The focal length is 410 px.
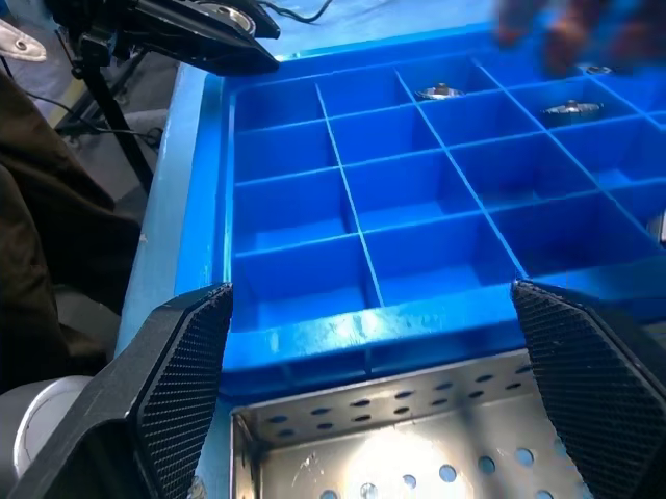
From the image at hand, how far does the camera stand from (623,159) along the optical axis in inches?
9.03

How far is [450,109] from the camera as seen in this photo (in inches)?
9.54

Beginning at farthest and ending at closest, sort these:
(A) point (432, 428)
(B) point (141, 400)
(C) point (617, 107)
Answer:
1. (C) point (617, 107)
2. (A) point (432, 428)
3. (B) point (141, 400)

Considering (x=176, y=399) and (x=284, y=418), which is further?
(x=284, y=418)

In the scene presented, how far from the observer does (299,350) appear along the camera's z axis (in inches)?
4.93

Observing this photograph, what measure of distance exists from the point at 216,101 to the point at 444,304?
0.571 ft

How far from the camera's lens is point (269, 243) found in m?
0.226

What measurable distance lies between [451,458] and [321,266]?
0.305 ft

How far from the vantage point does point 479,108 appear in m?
0.244

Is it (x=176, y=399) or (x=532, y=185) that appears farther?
(x=532, y=185)

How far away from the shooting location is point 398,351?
0.428 ft

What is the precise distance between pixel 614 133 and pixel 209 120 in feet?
0.711

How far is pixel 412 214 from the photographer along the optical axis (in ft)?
0.754

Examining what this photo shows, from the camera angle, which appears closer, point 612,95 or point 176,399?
point 176,399

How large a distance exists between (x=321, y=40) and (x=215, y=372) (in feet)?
1.453

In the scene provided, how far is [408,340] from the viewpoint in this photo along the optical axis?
12.6 centimetres

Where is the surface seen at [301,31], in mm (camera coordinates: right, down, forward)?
(-32, -250, 469)

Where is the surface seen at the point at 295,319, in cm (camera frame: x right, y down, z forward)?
(-1.6, 3.3, 19.3)

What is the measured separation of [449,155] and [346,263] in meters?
0.078

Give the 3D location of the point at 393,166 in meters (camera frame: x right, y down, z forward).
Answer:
(0.034, -0.043, 0.213)

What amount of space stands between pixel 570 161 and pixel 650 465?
0.170 m

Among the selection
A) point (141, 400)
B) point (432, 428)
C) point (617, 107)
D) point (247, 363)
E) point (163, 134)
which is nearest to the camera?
point (141, 400)

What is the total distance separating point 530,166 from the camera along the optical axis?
22.5cm
